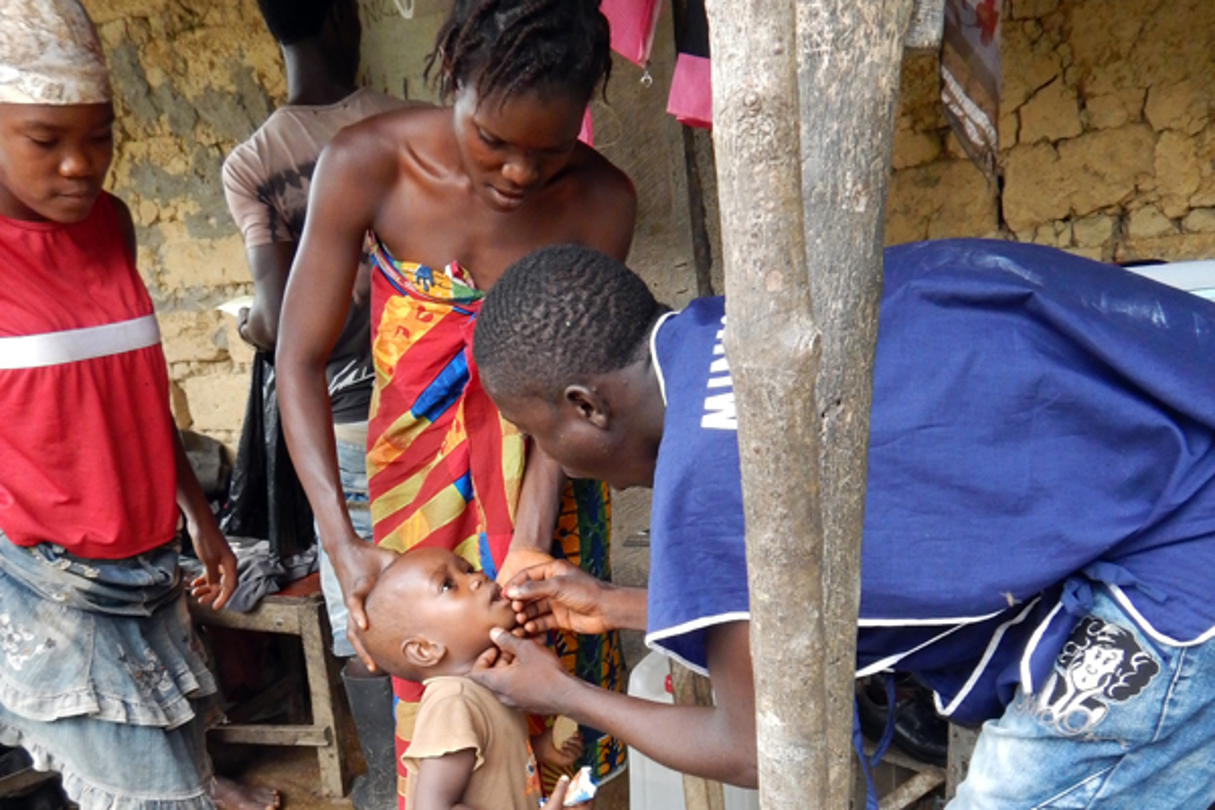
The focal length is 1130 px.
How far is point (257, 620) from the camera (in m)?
3.68
